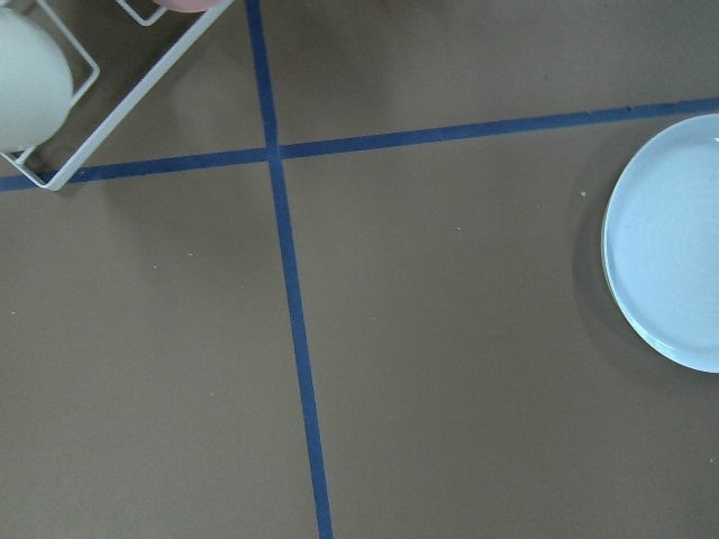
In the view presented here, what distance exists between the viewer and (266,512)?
0.376 m

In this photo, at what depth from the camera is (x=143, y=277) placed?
364 mm

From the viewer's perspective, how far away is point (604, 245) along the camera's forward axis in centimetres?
38.8

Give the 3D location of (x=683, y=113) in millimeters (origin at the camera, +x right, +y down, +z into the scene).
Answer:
(243, -119, 391)

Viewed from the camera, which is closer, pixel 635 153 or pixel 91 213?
pixel 91 213

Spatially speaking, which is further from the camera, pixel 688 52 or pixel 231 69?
pixel 688 52

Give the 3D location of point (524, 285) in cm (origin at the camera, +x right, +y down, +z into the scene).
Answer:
(12.0, 1.0, 38.4)

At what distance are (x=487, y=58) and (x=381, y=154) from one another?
4.08 inches

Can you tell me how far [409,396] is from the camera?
380 millimetres

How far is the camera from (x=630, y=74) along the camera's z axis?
1.264ft

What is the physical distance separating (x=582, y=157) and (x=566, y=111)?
3.6 cm

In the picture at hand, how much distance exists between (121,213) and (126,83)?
0.091 metres

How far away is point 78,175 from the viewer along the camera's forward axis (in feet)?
1.184

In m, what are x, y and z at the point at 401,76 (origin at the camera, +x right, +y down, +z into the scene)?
(0.030, -0.140, 0.374)

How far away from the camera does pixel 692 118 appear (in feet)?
1.278

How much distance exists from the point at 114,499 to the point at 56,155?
0.801ft

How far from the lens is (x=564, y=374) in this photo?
388mm

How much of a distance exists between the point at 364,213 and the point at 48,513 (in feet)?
1.008

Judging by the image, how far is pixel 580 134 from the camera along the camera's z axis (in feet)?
1.259

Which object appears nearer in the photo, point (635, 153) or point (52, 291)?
point (52, 291)

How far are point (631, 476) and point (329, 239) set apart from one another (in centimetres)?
28.9
